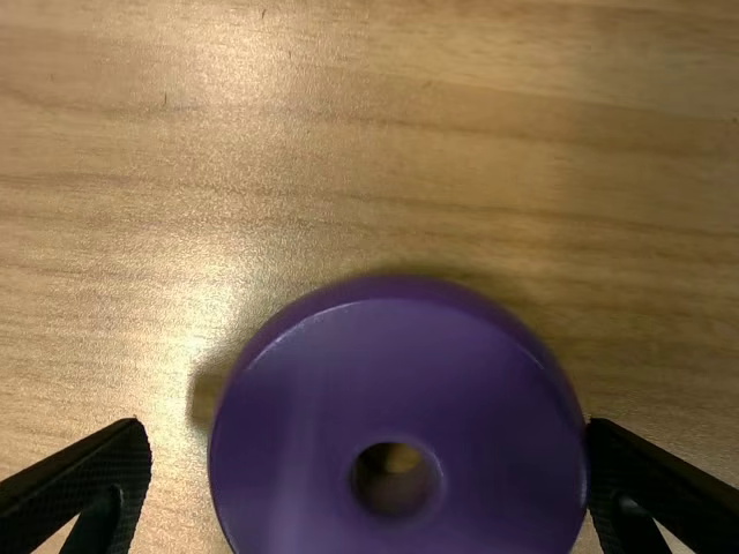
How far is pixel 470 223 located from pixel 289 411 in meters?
0.054

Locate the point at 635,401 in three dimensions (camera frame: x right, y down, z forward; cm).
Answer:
(6.1, 2.7, 9.9)

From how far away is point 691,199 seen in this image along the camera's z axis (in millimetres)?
93

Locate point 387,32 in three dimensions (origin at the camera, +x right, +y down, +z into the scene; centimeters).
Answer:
(0.5, -5.3, 9.5)

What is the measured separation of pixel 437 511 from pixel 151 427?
71 millimetres

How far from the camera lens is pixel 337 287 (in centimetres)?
8.9

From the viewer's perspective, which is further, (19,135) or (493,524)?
(19,135)

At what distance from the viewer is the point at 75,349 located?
4.31 inches

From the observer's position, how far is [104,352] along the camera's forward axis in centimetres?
10.9

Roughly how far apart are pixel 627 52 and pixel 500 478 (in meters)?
0.089

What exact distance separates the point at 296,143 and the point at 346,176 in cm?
1.3

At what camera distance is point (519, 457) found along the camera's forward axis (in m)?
0.083

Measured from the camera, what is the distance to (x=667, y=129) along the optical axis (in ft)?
0.303

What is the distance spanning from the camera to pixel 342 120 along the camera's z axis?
0.098 meters

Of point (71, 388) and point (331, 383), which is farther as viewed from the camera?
point (71, 388)

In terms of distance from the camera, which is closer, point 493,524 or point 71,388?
point 493,524

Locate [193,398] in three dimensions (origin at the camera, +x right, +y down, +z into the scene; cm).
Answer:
(-4.1, 2.9, 10.8)

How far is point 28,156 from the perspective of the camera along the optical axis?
10.5cm

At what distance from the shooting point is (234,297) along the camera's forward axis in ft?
0.343

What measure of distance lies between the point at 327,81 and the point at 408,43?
0.062 feet
